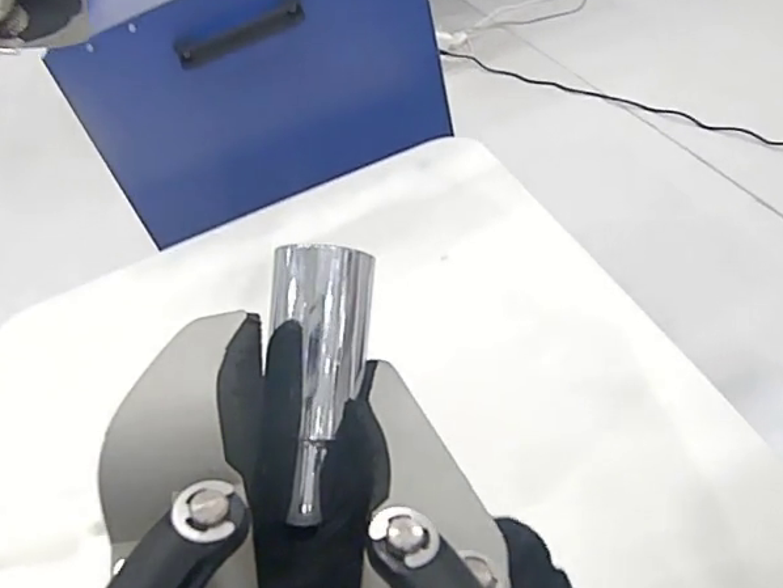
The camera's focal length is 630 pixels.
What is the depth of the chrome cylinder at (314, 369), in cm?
10.9
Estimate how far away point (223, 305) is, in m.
0.619
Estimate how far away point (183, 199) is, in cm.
77.2
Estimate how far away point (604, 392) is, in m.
0.414
